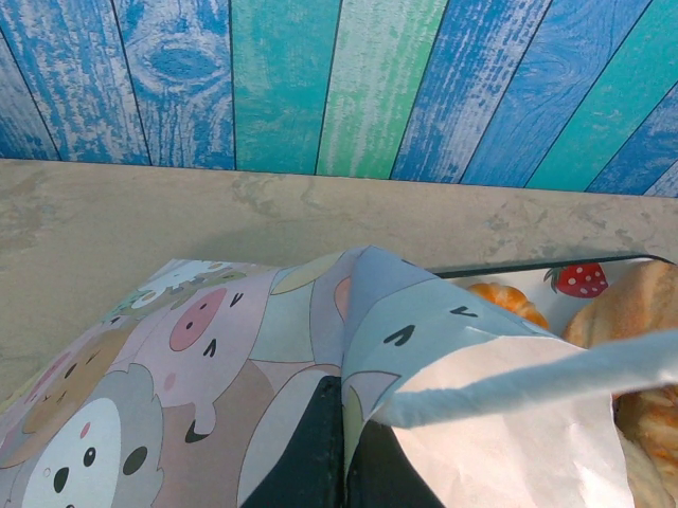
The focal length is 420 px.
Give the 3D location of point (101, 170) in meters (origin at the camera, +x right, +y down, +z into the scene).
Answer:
(-0.256, -0.089, 0.437)

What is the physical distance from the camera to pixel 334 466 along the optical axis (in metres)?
0.060

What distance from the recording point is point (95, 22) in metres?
0.352

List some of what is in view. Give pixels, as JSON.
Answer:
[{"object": "cord handle", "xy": [551, 376]}]

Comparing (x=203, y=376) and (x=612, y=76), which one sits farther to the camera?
(x=612, y=76)

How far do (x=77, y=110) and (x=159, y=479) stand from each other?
0.416 m

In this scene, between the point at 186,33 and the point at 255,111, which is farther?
the point at 255,111

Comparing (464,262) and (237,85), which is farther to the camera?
(464,262)

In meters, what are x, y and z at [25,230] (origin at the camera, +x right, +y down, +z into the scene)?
(-0.294, -0.023, 0.382)

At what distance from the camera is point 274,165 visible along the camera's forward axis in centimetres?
49.2

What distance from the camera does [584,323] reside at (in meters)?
0.369

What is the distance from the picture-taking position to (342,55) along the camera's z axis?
396mm

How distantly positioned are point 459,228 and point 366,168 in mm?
133

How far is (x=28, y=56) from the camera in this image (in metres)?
0.368

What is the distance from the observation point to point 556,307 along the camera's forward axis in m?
0.427

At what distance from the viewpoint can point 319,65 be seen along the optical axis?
401 millimetres

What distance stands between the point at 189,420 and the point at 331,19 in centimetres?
35.6
